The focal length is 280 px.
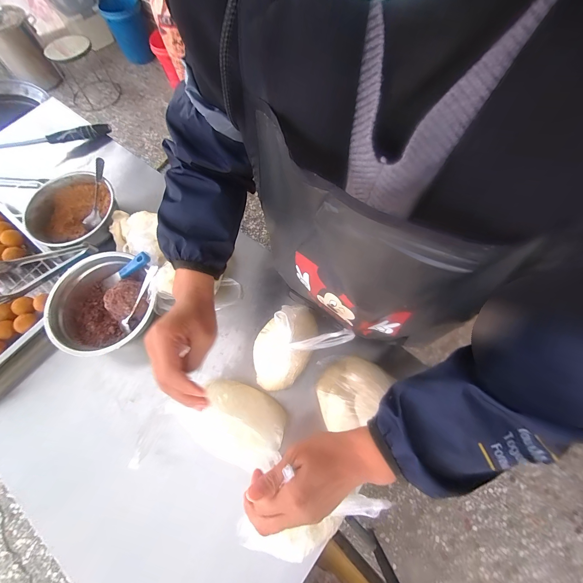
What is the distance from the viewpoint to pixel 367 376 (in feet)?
1.399

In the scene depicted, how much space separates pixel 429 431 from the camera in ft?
0.796

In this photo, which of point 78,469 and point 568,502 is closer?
point 78,469

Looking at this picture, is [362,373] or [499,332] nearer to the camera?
[499,332]

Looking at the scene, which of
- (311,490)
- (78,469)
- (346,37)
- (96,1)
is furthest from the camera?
(96,1)

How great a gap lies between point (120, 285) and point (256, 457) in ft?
1.265

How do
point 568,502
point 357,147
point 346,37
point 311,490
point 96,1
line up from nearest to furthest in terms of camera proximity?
point 346,37 < point 357,147 < point 311,490 < point 568,502 < point 96,1

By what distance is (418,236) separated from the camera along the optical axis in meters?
0.177

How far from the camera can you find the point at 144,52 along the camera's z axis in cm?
203.9

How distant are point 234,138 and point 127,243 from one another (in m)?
0.379

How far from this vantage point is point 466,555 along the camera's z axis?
3.505 ft

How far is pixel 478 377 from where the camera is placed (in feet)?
0.819

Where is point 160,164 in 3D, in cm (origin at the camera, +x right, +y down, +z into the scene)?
(-83.1, -80.8, 177.9)

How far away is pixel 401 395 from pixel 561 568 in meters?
1.619

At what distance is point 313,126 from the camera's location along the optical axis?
0.653 ft

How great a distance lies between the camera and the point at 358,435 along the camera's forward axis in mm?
268

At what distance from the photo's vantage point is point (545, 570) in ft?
3.567

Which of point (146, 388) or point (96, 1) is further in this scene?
point (96, 1)

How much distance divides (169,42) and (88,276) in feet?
5.344

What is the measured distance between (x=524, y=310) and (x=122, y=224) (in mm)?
652

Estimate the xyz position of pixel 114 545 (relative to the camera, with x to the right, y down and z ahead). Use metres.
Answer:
(-0.288, 0.413, 0.456)

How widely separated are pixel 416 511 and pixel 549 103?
4.719 feet

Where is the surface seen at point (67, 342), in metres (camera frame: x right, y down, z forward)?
(-0.400, 0.091, 0.498)
